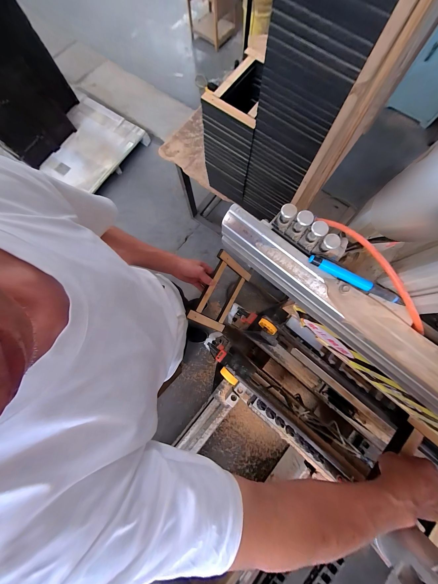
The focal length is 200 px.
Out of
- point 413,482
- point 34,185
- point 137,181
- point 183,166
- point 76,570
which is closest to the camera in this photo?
point 76,570

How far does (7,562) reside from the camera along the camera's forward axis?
12.7 cm

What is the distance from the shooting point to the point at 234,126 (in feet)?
1.909

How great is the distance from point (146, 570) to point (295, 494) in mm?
188

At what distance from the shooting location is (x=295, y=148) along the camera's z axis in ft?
1.710

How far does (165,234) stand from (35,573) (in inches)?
69.65

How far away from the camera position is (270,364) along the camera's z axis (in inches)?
57.83

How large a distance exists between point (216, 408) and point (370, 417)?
776mm

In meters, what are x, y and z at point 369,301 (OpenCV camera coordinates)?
(0.185, 0.012, 0.244)

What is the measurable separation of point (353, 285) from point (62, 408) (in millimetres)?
323

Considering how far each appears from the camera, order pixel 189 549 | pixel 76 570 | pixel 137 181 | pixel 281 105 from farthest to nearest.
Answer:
pixel 137 181
pixel 281 105
pixel 189 549
pixel 76 570

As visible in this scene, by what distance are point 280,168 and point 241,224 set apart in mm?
459

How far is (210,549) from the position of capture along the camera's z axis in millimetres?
196

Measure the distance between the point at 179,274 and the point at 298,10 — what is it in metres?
0.543

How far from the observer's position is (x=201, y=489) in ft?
0.701

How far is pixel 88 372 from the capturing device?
0.182 m

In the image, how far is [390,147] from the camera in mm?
1543

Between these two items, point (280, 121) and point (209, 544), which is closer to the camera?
point (209, 544)

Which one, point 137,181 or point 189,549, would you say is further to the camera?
point 137,181

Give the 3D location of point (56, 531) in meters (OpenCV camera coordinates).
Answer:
(-0.116, 0.170, 0.141)

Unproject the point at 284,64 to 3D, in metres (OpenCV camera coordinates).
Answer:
(0.128, -0.449, 0.392)

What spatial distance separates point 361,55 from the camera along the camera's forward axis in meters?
0.312

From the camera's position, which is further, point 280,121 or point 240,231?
point 280,121
